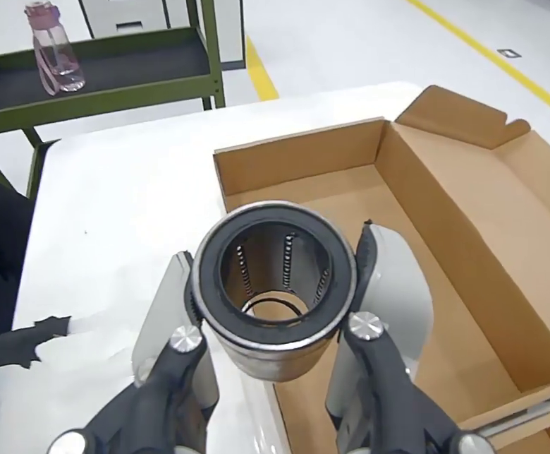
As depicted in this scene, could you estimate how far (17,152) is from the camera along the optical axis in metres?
1.35

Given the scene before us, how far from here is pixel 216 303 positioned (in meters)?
0.10

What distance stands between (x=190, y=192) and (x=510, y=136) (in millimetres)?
445

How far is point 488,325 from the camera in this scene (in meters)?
0.29

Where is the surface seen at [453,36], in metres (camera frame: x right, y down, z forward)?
(1.034, -1.113, 1.941)

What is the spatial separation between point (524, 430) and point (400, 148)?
29.1cm

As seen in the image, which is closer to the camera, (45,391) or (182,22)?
(45,391)

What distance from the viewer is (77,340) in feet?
1.04

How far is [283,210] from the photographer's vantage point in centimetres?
11.8

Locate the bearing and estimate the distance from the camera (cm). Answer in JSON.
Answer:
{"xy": [271, 352], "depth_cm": 9.5}

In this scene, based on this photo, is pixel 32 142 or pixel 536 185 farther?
pixel 32 142

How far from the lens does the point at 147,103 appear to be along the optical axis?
0.89m

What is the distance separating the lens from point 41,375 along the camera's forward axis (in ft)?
0.97

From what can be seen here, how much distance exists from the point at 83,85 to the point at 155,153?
64.0cm

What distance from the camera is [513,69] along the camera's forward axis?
1690 millimetres

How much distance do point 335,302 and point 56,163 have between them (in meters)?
0.51

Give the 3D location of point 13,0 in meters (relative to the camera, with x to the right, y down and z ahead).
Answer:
(-1.898, -1.641, 2.458)

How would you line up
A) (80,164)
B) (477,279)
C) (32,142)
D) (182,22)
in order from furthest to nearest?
(182,22) > (32,142) > (80,164) > (477,279)
